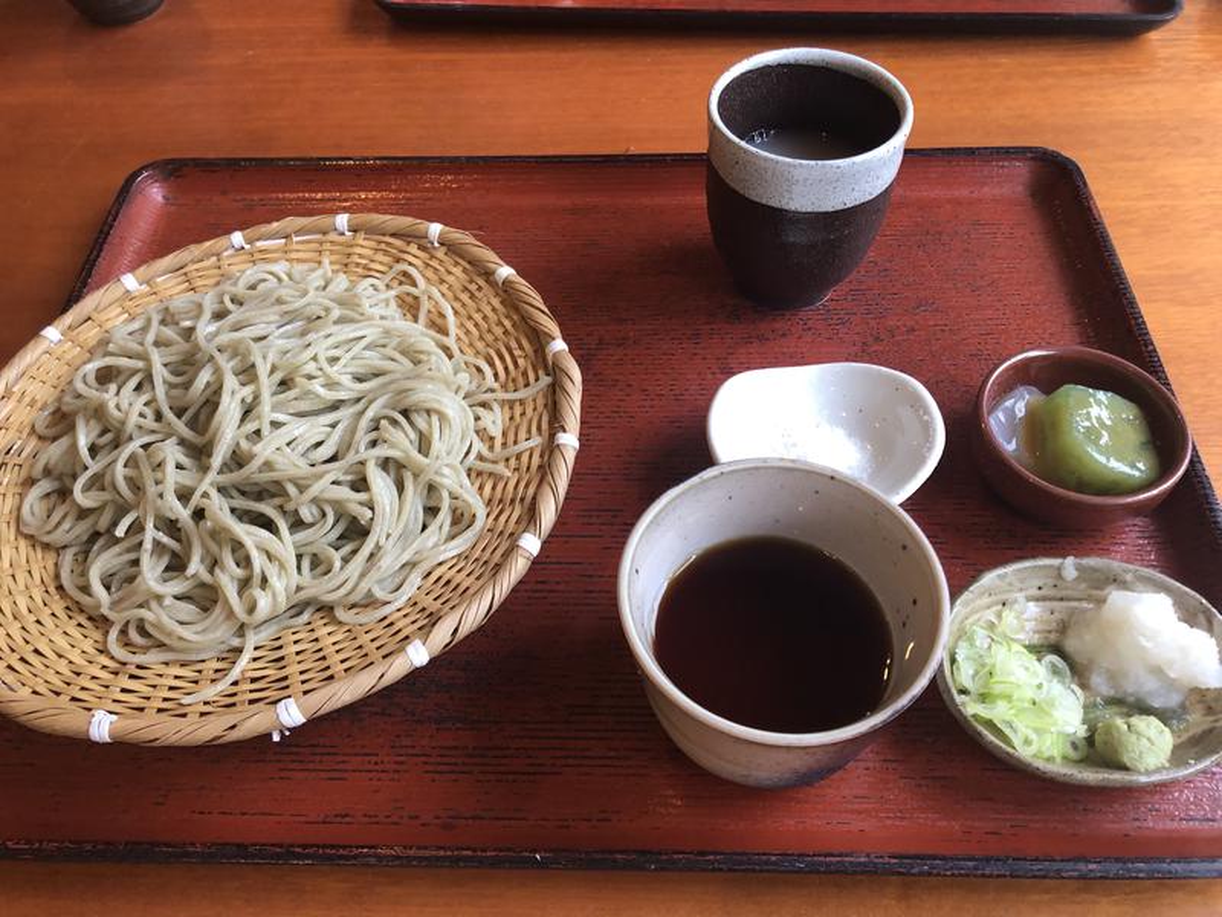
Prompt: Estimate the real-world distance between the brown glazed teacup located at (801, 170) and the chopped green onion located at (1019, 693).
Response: 18 centimetres.

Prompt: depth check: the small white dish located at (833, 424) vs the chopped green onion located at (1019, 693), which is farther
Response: The small white dish.

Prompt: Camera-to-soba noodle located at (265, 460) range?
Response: 36 centimetres.

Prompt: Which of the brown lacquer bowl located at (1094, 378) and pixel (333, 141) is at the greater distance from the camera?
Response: Pixel (333, 141).

